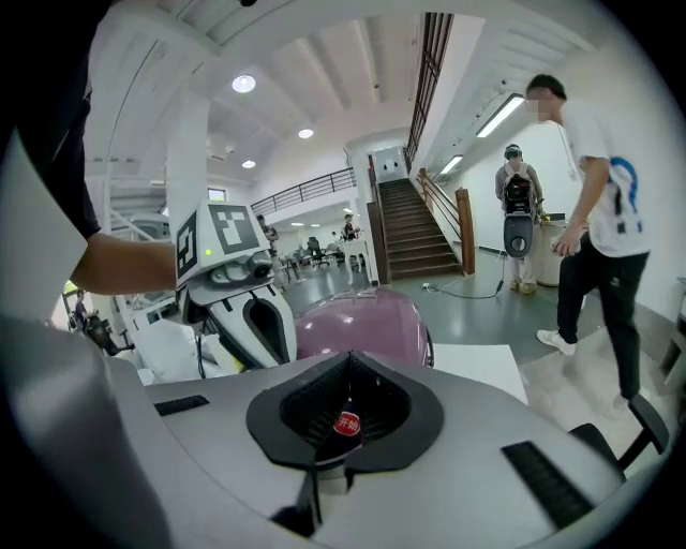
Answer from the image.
which one closer to camera, the point at (x=367, y=239) or the point at (x=341, y=162)?
a: the point at (x=341, y=162)
b: the point at (x=367, y=239)
b: the point at (x=367, y=239)
distance from camera to the point at (x=340, y=197)?
a: 11.03 m
b: 6.16 m
b: 6.16 m
Which is at a greater distance from the camera, the point at (x=443, y=134) or the point at (x=418, y=338)?
a: the point at (x=418, y=338)
b: the point at (x=443, y=134)
b: the point at (x=443, y=134)
